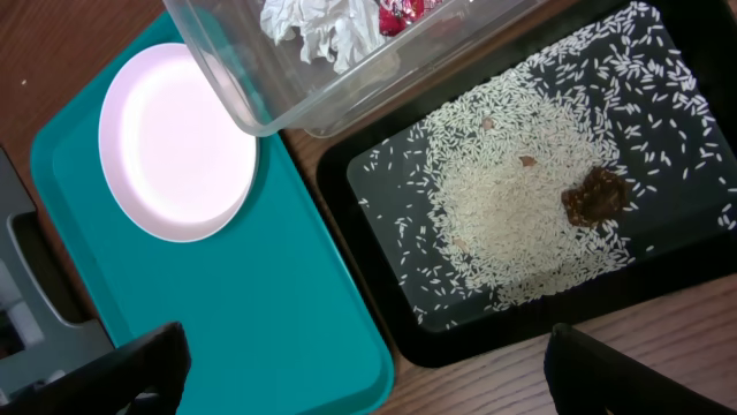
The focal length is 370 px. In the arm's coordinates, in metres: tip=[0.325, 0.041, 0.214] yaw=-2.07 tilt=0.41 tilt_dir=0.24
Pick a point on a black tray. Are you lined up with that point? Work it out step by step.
Black tray: pixel (703, 196)
Going straight down, the gripper lands at: (442, 215)
Error right in the image ~ 0.172 m
Error up in the image ~ 0.022 m
Image right, in the arm's axes = (cos(yaw), sin(yaw)) = (cos(-2.07), sin(-2.07)) = (-0.479, -0.878)
Image up, in the arm's axes = (-sin(yaw), cos(yaw)) = (0.878, -0.479)
Move = error right * image right + error up * image up = 0.172 * (-0.479, -0.878) + 0.022 * (0.878, -0.479) = (-0.063, -0.162) m
Goal = tip + move = (0.325, 0.041) + (-0.063, -0.162) = (0.262, -0.121) m
Length of the move = sqrt((-0.063)**2 + (-0.162)**2) = 0.174 m
Lined up (within 0.02 m)? 0.174 >= 0.02, so no
